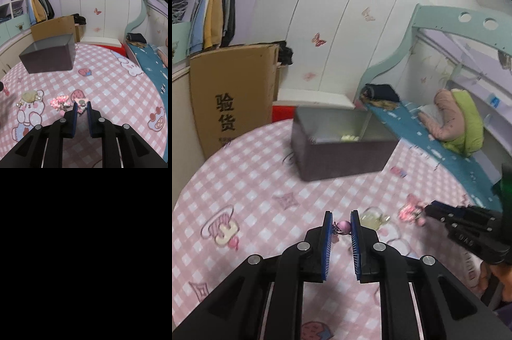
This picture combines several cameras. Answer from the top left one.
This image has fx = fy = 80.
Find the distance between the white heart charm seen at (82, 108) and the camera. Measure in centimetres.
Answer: About 12.8 cm.
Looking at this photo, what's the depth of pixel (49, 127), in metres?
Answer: 0.070 m, roughly.
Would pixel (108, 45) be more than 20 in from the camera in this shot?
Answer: yes
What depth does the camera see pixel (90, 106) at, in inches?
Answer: About 4.2 in from the camera.
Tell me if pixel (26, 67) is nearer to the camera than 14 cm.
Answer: no
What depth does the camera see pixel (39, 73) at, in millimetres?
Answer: Looks like 197 mm.
